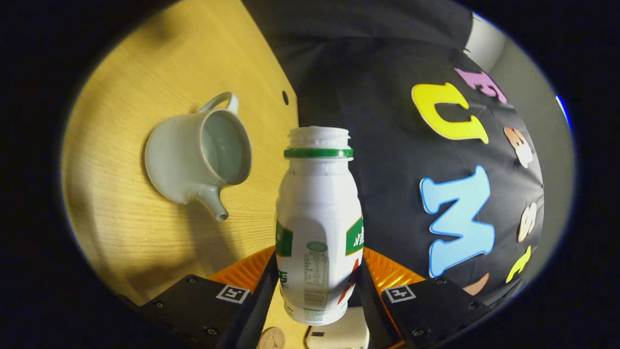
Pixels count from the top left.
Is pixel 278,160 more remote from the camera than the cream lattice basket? I can't find the cream lattice basket in this picture.
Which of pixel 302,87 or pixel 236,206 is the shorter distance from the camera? pixel 236,206
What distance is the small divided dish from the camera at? I can't tell, because I don't see any small divided dish.
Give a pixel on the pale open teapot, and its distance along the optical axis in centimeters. 196,155, 7.1 centimeters
